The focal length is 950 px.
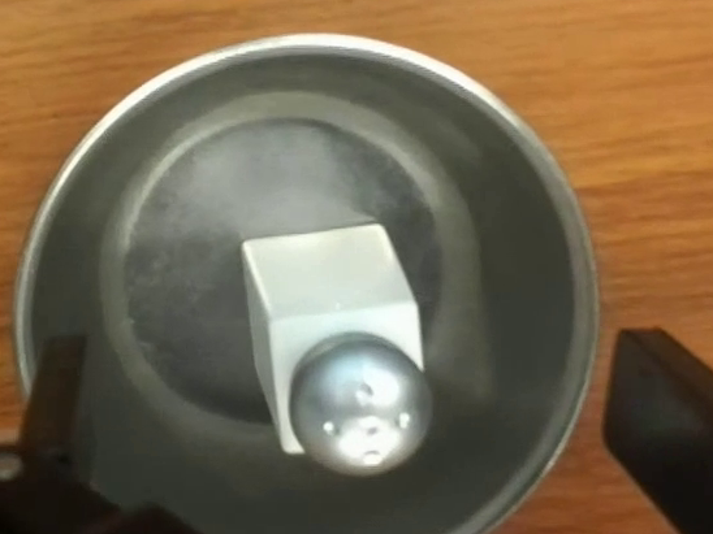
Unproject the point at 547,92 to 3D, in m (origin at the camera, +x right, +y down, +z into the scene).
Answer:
(0.046, -0.043, 0.247)

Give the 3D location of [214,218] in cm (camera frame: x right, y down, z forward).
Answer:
(-3.6, -1.2, 23.8)

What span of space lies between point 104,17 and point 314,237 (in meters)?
0.075

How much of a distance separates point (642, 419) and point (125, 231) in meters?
0.130

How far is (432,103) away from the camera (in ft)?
0.662

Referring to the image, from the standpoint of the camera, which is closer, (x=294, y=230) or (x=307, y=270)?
(x=307, y=270)

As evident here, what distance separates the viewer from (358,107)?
0.737ft

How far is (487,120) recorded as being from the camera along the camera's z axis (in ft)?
0.634

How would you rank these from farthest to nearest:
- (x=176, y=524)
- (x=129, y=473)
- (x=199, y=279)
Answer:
1. (x=199, y=279)
2. (x=129, y=473)
3. (x=176, y=524)

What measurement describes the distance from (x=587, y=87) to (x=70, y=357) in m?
0.158

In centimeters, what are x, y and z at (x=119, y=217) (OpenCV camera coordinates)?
(-5.9, -1.2, 23.2)

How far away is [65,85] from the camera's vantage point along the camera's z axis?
0.750 feet

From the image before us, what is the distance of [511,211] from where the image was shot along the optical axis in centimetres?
21.1

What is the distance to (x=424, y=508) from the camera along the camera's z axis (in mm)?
221

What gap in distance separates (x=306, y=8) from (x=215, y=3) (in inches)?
0.87

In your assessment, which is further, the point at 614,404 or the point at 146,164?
the point at 146,164

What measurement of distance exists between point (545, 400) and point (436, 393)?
1.38 inches

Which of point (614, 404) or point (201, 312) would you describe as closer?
point (614, 404)

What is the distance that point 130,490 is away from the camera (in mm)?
211

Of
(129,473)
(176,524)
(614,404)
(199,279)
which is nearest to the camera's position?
(176,524)

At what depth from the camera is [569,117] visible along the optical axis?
0.250 meters

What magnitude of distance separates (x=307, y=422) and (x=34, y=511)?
0.093 metres

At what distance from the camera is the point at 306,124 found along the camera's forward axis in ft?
0.771
